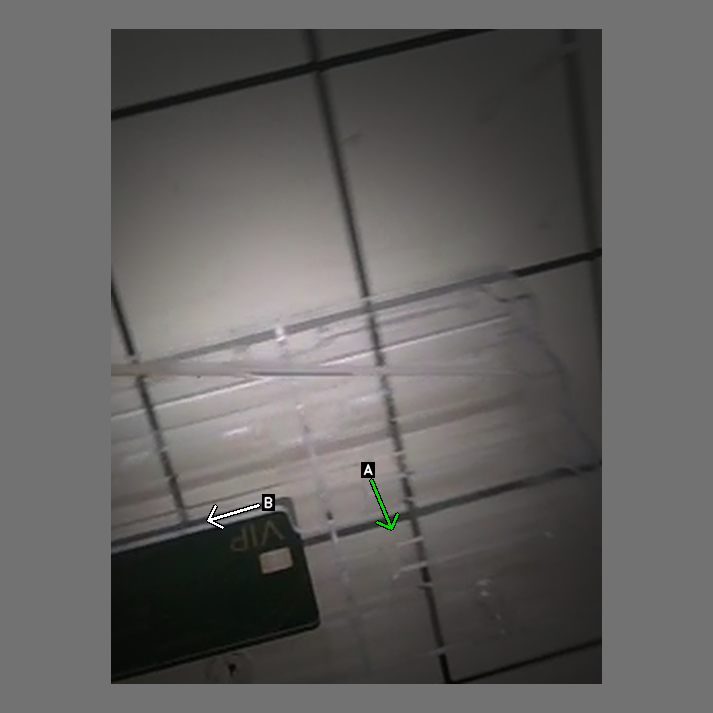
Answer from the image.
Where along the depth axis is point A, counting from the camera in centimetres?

37.6 centimetres

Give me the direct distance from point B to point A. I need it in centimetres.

10.4 centimetres

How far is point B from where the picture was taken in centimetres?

30.3 centimetres

